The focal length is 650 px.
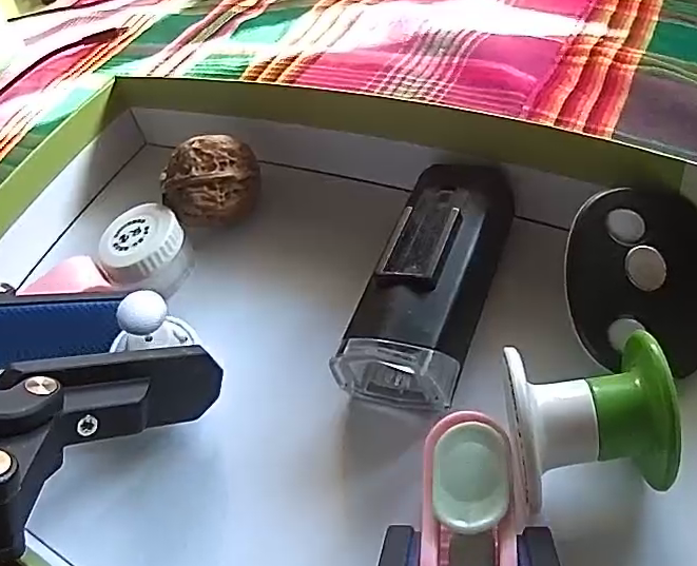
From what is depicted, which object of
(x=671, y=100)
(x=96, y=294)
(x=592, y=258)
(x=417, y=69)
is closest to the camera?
(x=592, y=258)

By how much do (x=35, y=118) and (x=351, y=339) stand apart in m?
0.26

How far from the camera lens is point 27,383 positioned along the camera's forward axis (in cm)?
11.9

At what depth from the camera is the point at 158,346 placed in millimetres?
160

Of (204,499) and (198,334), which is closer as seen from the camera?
(204,499)

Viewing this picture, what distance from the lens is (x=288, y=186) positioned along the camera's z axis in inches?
8.40

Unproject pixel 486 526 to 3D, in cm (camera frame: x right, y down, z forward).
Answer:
(2.3, 4.2, 10.4)

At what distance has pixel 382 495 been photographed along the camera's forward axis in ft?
0.46

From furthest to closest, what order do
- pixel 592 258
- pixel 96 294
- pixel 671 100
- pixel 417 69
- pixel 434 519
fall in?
pixel 417 69 → pixel 671 100 → pixel 96 294 → pixel 592 258 → pixel 434 519

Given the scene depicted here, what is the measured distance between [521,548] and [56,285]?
0.482ft

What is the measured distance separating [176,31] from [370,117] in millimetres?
208

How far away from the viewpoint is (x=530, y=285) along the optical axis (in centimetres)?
16.6

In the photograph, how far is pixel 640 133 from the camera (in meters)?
0.20

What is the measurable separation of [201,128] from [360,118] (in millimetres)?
70

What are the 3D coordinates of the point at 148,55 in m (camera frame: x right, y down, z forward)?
(-0.110, -0.124, 0.324)

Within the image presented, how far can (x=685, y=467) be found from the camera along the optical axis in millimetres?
125

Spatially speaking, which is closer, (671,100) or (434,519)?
(434,519)

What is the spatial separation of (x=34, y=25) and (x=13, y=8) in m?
0.08

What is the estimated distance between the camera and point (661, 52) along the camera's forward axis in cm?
23.7

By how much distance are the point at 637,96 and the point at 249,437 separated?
178 millimetres

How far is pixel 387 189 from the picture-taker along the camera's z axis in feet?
0.66

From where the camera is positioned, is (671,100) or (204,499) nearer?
(204,499)

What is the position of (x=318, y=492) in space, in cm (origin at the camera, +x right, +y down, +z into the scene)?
(-0.8, 4.7, 14.3)
